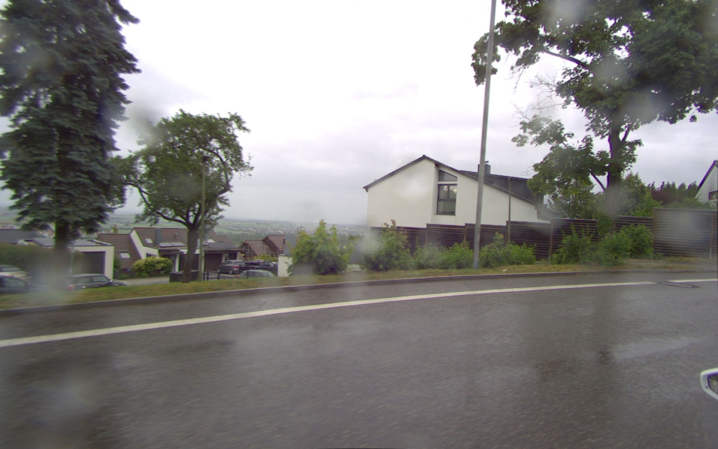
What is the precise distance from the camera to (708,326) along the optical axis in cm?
538

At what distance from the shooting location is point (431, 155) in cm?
2626

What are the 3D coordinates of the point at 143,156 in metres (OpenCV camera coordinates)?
(-9.61, -2.99, 16.16)

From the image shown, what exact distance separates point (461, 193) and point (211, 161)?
17.6 metres

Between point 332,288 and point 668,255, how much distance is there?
605 inches

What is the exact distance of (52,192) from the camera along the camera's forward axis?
10.4 metres

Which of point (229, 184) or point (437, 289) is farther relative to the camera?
point (229, 184)

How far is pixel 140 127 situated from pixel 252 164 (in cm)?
499

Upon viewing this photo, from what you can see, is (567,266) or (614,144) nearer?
(567,266)

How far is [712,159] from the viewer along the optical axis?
3450 centimetres

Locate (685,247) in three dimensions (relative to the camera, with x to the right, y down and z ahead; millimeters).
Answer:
(14587, 865, 16606)

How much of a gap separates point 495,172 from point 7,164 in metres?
26.6

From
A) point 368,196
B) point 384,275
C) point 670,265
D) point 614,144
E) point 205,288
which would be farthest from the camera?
point 368,196

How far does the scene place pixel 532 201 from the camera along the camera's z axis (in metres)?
23.3

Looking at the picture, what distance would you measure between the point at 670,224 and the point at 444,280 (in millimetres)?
14888

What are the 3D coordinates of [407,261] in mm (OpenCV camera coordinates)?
(1272, 925, 10293)

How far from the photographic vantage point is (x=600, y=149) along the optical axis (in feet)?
41.8

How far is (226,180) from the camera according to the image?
50.8ft

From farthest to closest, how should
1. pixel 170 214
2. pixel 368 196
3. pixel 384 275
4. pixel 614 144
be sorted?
pixel 368 196 > pixel 170 214 > pixel 614 144 > pixel 384 275

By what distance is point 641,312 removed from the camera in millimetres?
6133

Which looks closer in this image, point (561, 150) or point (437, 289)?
point (437, 289)

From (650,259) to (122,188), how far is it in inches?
909

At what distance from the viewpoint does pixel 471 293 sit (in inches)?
282
